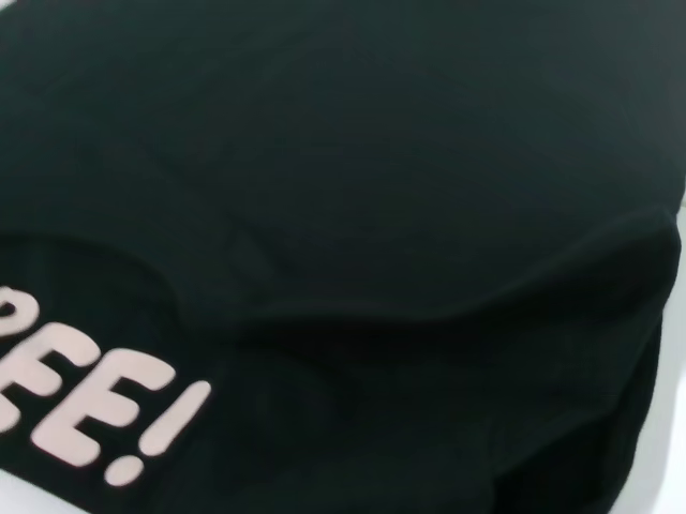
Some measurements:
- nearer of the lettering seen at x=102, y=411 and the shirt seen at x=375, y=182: the lettering
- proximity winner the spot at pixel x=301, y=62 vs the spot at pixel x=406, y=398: the spot at pixel x=406, y=398
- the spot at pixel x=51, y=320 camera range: 30.5 cm
